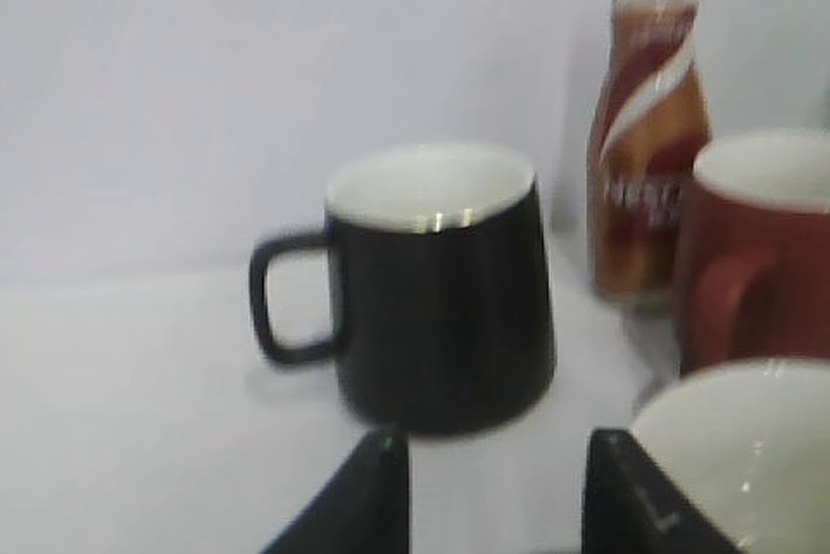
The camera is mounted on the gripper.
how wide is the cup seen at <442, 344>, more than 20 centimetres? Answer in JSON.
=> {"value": false}
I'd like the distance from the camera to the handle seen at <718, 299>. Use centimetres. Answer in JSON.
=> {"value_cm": 27.6}
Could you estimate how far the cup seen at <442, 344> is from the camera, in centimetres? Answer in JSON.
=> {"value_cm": 29.8}
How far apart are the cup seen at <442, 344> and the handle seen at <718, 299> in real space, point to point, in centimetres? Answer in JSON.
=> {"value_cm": 9.4}
